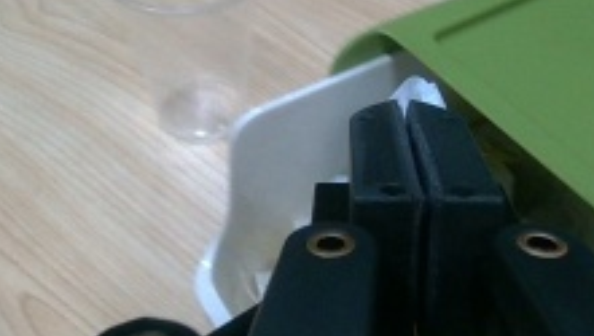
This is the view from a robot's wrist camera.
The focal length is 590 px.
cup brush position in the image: cup brush not visible
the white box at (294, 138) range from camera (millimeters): 186
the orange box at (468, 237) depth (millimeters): orange box not found
